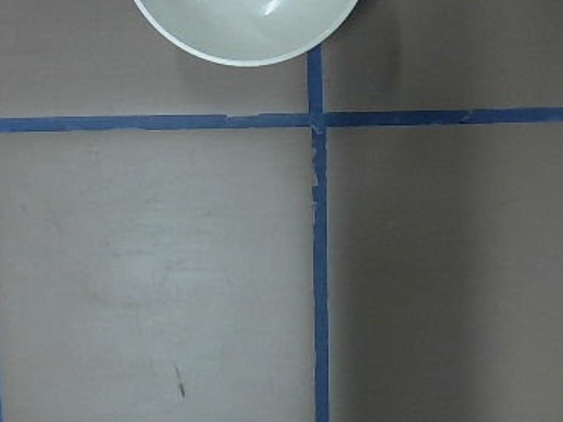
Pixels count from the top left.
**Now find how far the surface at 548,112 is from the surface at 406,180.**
They're about 105 mm apart.

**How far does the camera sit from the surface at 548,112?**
It's roughly 465 mm from the lens.

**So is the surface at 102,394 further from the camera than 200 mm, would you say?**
yep

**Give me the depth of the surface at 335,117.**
Around 470 mm.

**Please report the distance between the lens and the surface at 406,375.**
Roughly 499 mm.

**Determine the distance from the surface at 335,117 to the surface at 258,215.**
Best guess: 85 mm.

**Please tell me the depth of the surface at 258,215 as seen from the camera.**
Looks like 483 mm.

